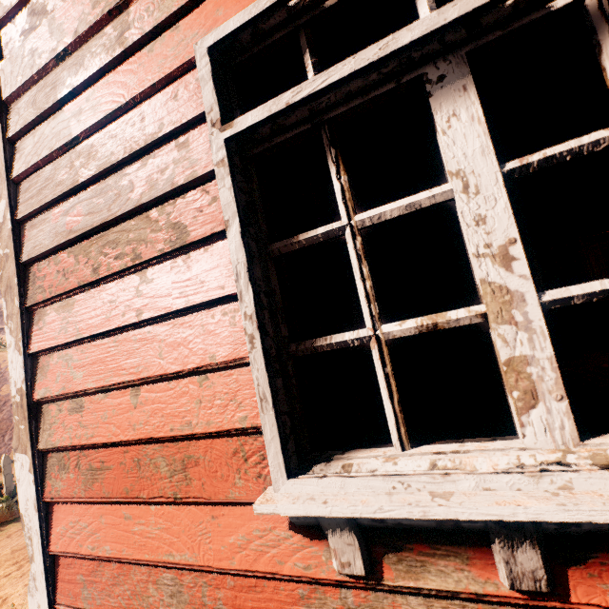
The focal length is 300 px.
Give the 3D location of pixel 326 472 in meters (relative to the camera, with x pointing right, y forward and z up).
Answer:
(0.06, 0.85, -0.47)

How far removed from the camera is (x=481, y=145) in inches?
30.4

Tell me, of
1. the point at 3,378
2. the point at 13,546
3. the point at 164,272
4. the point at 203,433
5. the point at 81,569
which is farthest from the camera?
the point at 3,378

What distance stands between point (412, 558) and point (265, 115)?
4.20 ft

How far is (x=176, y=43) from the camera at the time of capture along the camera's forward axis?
1.12 m

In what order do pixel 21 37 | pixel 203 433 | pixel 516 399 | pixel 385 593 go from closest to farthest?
1. pixel 516 399
2. pixel 385 593
3. pixel 203 433
4. pixel 21 37

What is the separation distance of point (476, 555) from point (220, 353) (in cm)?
85

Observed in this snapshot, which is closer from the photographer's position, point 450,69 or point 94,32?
point 450,69

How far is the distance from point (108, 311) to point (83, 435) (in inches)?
20.5

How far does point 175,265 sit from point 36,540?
1355 millimetres

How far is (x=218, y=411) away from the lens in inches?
39.4

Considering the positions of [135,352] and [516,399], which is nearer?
[516,399]

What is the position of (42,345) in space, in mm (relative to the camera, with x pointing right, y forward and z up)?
(-1169, 1357, -185)

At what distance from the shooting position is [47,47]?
4.61 feet

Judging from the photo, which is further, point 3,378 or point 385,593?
point 3,378

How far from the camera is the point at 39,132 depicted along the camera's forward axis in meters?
1.43

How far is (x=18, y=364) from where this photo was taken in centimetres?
139

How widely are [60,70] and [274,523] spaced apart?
2061 millimetres

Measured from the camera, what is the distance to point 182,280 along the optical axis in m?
1.08

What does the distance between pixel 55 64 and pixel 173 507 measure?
1975mm

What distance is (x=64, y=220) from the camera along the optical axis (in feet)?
4.39

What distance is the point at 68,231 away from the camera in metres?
1.31

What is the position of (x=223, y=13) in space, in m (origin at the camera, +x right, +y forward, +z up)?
(-0.28, 1.04, 0.99)
